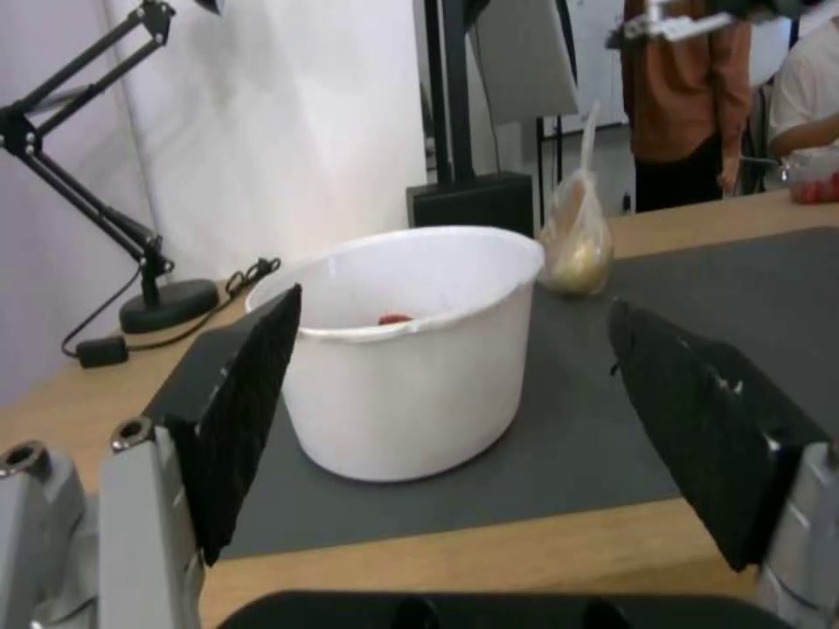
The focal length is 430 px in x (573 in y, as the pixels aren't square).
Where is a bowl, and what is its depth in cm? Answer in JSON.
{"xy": [398, 400], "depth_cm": 25.7}
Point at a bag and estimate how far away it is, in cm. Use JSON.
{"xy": [575, 237], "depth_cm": 47.8}
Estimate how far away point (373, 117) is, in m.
0.795
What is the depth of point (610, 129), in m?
2.769
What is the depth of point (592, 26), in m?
2.630
